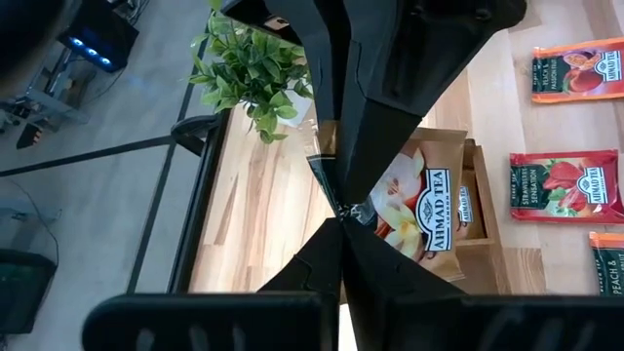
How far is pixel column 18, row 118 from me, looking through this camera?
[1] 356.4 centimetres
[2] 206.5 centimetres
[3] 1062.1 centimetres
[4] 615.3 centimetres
1

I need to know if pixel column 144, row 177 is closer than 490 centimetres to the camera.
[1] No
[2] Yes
2

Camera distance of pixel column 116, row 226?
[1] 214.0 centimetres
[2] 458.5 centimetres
1

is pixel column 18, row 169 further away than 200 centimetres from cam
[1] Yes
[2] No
1

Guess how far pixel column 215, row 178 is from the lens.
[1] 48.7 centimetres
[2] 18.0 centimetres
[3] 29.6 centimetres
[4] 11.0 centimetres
1

